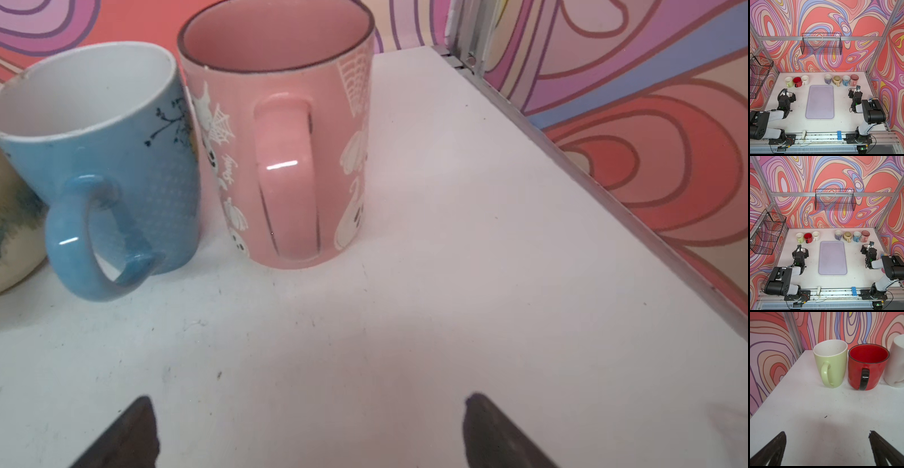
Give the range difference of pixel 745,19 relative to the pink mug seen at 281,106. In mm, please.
By about 117 mm.

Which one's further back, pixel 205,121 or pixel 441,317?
I'd go with pixel 441,317.

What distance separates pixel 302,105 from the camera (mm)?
The depth is 131 mm.

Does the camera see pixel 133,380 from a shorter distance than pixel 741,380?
Yes.

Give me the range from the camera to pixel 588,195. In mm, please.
Around 278 mm.

